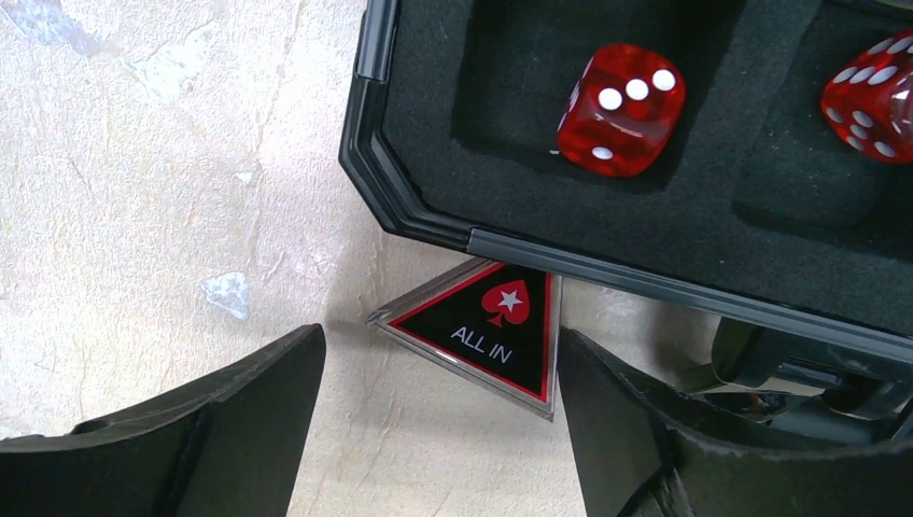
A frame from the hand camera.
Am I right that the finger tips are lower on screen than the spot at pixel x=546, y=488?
No.
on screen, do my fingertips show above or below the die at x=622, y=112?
In the 2D image, the fingertips are below the die at x=622, y=112.
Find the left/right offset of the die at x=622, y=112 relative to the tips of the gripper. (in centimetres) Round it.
3 centimetres to the right, approximately.
